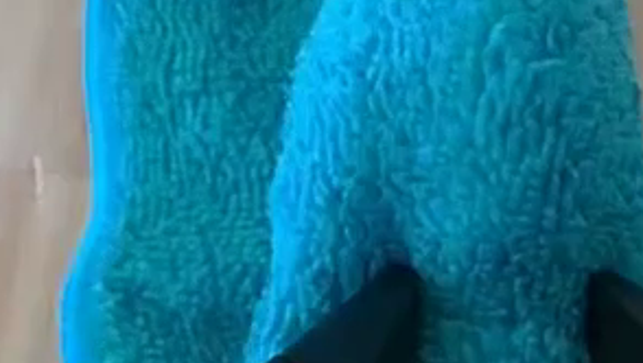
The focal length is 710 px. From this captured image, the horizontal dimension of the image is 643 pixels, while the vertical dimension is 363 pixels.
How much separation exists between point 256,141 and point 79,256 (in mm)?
34

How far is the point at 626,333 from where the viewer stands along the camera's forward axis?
8.3cm

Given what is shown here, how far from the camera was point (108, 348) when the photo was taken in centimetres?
11.8

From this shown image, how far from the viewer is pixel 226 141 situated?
125 mm

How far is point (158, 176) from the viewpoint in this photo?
125 mm

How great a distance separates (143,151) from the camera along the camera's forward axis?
126mm

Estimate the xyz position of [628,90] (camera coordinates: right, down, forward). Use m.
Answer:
(0.046, -0.014, 0.099)

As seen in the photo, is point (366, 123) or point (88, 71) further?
point (88, 71)

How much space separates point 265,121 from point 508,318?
0.05 m

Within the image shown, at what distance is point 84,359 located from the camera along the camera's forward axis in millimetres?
118

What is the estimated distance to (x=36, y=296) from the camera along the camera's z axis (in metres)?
0.12

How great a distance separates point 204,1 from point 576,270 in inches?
3.17

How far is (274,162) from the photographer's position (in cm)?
12.4

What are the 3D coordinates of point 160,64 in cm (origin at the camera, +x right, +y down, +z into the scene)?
(-2.7, -2.0, 13.0)

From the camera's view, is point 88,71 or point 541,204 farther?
point 88,71

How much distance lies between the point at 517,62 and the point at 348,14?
27 millimetres

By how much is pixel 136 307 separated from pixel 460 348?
5.3 centimetres

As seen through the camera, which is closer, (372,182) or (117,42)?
(372,182)

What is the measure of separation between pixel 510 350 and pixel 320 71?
0.05m

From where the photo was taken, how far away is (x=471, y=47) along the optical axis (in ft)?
0.33

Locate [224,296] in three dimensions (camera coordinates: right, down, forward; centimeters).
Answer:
(-1.5, 1.8, 11.8)
